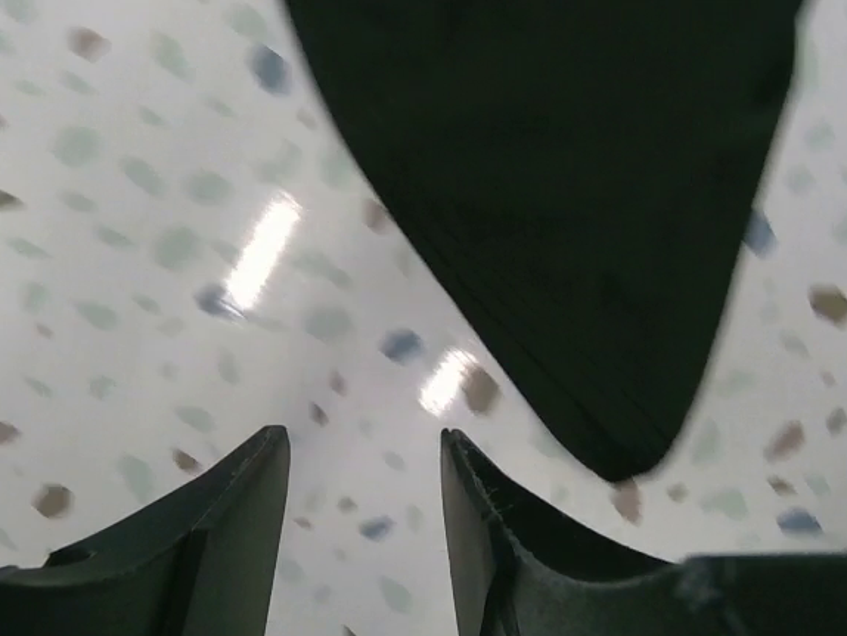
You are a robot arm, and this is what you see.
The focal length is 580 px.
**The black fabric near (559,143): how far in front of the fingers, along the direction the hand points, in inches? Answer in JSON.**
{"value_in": 4.4}

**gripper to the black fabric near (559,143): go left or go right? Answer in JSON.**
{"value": "right"}

